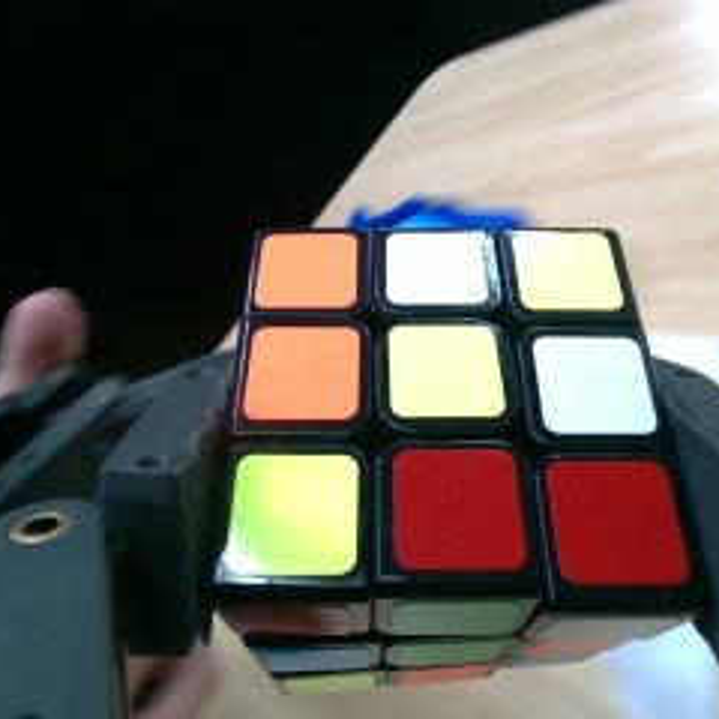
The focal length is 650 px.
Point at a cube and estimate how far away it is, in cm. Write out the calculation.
Position in the image: (450, 372)
Endpoints: (232, 463), (672, 453)
Size in pixels = sqrt((672 - 232)^2 + (463 - 453)^2) = 440 px
Physical size: about 5.7 cm
Depth = focal length * physical size / size in pixels = 650 * 5.7 / 440 = 8.4 cm
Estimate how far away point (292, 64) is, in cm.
119.2
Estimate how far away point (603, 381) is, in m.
0.09
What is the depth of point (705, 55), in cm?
36.7
